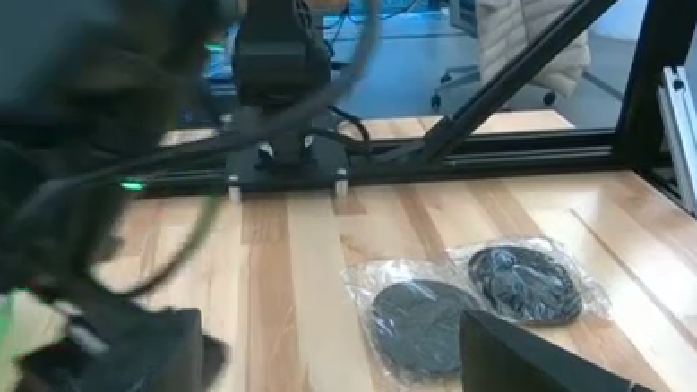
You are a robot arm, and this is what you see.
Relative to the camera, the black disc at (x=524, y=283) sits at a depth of 42 cm.
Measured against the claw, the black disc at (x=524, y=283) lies right.
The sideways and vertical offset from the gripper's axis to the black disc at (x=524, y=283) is 16 cm right and 12 cm down.
